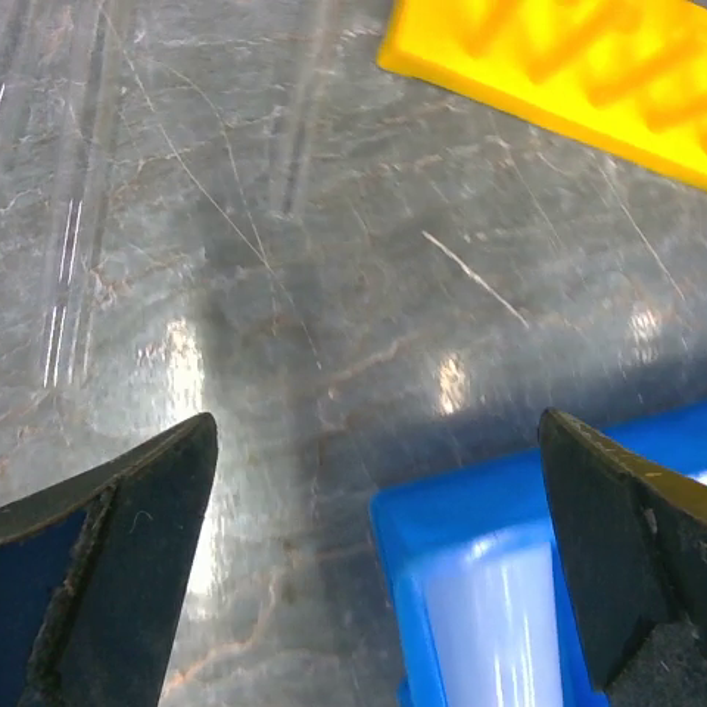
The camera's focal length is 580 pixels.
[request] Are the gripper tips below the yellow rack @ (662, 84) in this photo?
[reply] Yes
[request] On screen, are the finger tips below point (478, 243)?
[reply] Yes
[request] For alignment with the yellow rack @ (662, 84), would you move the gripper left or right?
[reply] Right
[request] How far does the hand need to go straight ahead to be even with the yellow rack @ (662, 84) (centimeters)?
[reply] 19.3 cm
